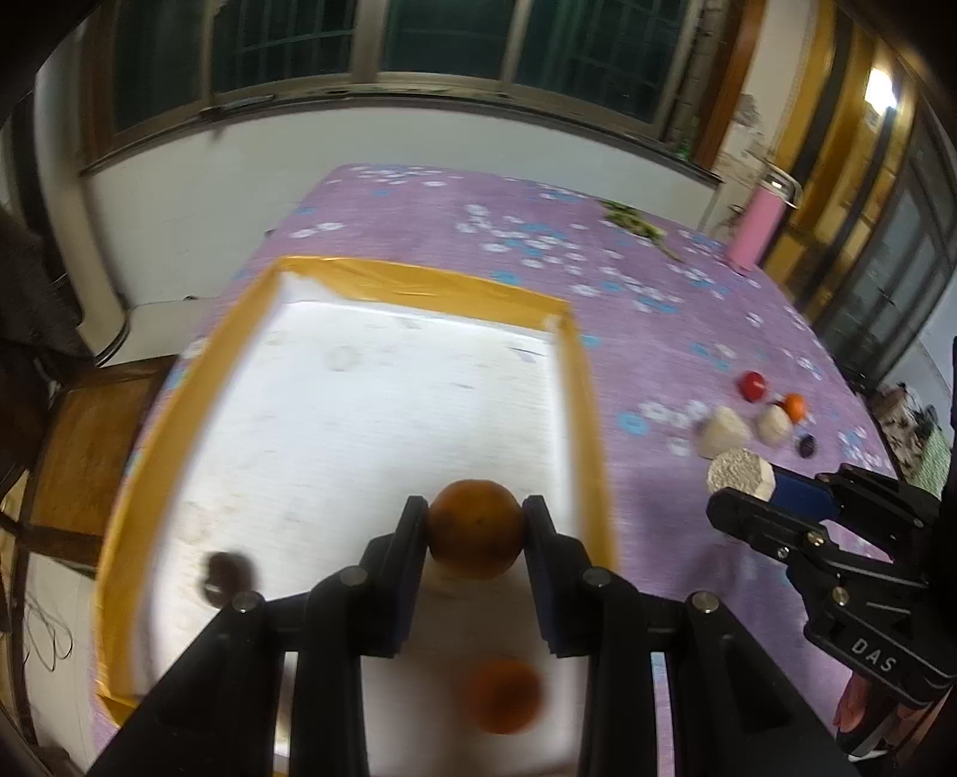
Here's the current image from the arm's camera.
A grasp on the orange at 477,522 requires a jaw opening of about 3.1 centimeters.
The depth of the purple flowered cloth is 33.8 centimeters.
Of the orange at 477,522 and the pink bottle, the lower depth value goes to the orange.
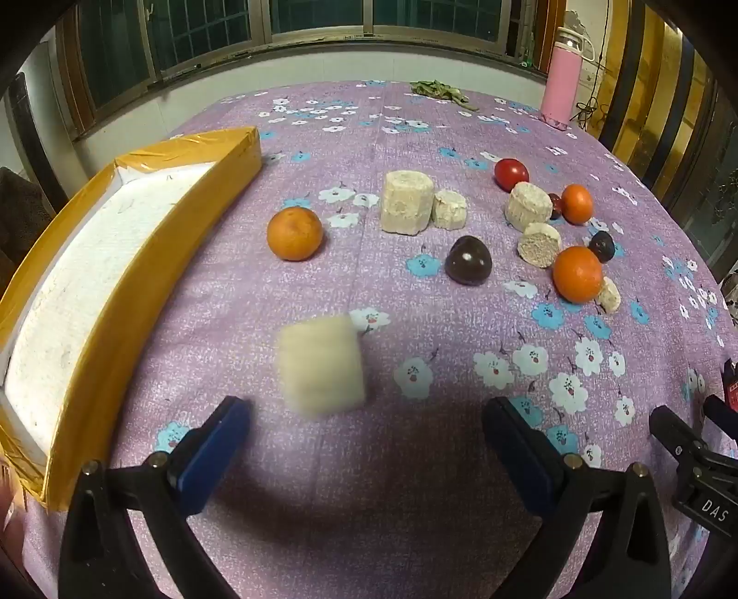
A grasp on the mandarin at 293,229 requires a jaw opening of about 3.1 centimeters.
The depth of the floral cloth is 9.2 centimeters.
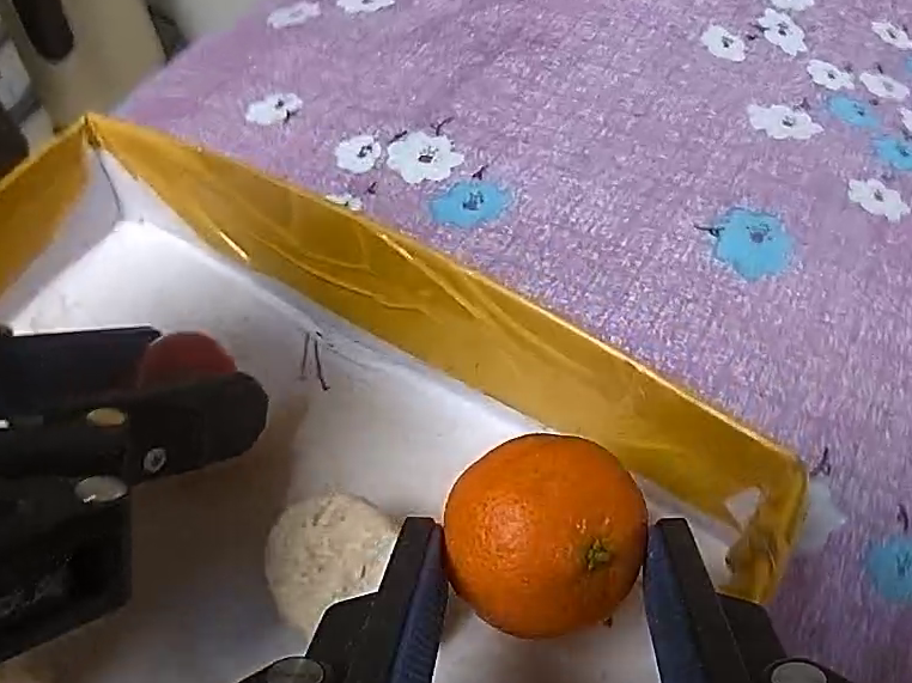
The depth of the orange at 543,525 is 10.8 centimeters.
